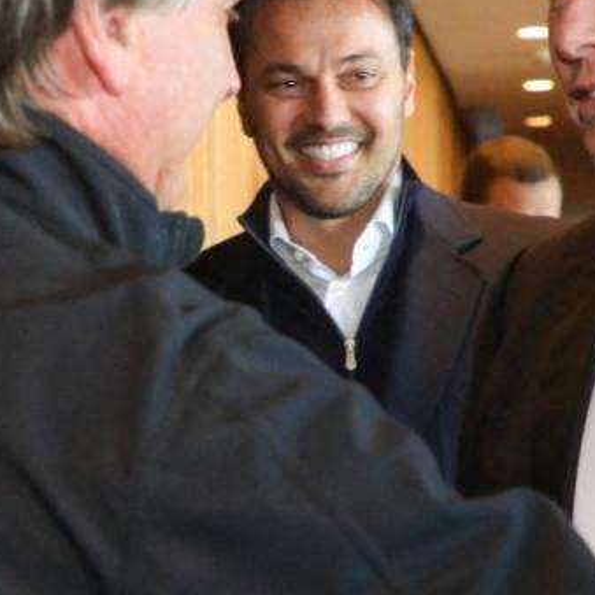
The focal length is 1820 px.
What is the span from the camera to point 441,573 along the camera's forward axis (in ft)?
3.92

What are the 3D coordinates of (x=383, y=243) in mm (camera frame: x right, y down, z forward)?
(150, -95, 3181)

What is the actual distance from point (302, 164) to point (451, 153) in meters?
8.81

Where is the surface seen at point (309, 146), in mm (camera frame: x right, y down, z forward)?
(22, -267, 3216)

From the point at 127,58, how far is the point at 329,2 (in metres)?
1.94

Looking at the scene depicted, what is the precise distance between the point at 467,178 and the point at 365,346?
232 centimetres

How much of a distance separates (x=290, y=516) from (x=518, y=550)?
0.16 meters

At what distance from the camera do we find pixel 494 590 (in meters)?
1.20

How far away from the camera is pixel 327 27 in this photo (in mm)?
3267

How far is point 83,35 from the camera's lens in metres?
1.37

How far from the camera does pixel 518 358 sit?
2013 mm

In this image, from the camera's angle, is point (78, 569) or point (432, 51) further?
point (432, 51)

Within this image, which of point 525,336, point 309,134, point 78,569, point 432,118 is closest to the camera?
point 78,569

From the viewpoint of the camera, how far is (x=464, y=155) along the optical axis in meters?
12.9

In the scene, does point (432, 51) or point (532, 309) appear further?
point (432, 51)

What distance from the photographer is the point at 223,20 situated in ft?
4.86

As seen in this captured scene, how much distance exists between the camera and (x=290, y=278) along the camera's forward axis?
3.07m

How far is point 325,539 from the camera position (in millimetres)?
1177

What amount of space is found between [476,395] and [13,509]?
0.92 m

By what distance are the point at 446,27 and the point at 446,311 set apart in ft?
23.9

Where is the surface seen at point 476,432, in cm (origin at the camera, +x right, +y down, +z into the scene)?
(20, 15, 201)

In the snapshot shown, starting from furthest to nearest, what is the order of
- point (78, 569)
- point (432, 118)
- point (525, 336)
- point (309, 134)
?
1. point (432, 118)
2. point (309, 134)
3. point (525, 336)
4. point (78, 569)

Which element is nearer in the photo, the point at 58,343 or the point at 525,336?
the point at 58,343
